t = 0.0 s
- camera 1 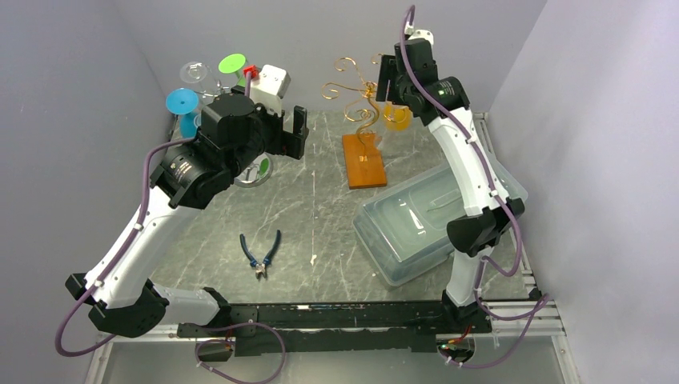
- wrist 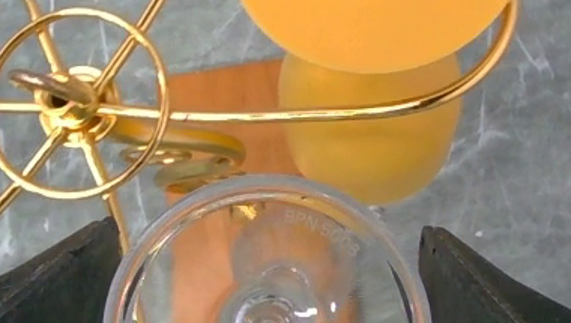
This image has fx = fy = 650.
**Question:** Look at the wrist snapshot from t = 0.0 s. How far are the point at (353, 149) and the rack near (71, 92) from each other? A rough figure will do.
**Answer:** roughly 11cm

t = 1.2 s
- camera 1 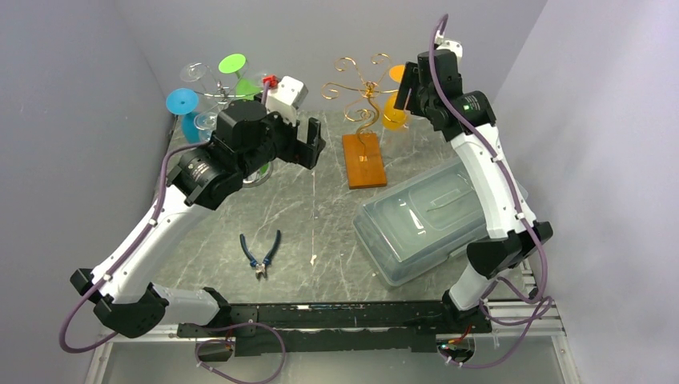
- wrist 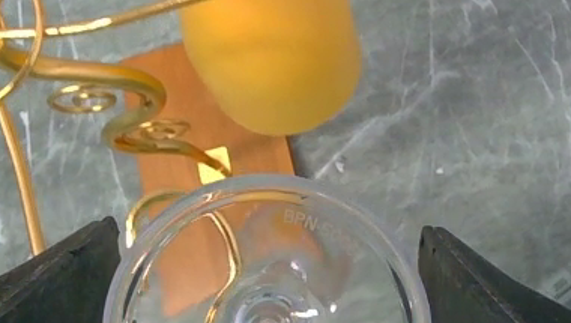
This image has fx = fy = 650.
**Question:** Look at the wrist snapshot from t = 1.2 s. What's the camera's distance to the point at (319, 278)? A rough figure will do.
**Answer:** roughly 15cm

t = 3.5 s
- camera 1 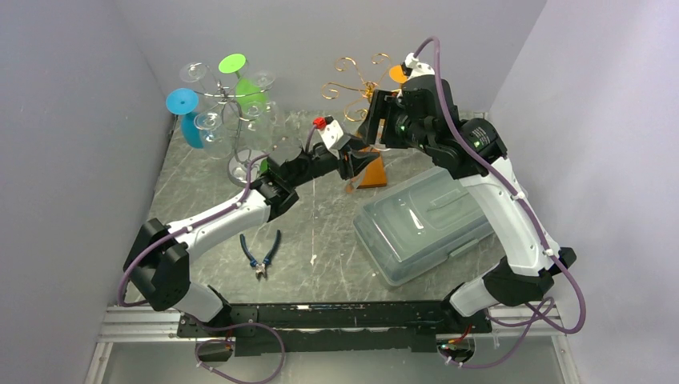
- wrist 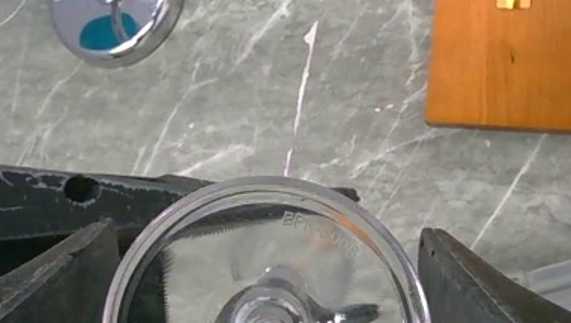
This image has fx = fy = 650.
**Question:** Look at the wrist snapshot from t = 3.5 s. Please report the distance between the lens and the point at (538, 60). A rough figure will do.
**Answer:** roughly 49cm

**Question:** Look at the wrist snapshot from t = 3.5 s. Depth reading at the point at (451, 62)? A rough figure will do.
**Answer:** roughly 51cm

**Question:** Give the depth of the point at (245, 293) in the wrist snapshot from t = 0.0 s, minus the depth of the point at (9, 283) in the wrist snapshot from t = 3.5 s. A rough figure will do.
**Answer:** 5cm

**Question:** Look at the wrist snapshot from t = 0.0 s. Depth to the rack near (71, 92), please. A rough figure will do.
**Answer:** roughly 18cm

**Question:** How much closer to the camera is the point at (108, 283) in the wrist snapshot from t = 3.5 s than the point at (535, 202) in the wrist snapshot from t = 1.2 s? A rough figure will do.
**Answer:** 35cm

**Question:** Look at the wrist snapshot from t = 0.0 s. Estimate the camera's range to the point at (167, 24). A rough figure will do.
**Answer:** roughly 54cm

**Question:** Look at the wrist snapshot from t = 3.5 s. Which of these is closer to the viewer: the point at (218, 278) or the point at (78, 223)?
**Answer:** the point at (218, 278)

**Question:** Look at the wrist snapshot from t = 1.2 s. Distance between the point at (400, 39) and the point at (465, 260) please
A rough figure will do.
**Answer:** roughly 43cm

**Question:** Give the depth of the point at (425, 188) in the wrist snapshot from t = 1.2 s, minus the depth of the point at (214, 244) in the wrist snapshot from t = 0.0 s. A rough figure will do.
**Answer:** 34cm

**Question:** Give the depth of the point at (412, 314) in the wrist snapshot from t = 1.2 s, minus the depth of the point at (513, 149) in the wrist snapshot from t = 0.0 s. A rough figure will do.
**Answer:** -35cm

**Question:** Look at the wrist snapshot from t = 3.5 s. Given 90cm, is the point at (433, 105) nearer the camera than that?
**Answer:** yes

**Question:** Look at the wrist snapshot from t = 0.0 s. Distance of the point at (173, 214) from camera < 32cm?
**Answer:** yes

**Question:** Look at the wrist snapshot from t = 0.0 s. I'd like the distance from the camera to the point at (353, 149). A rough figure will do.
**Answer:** roughly 25cm

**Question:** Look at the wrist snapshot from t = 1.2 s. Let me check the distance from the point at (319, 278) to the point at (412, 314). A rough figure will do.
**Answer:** roughly 2cm

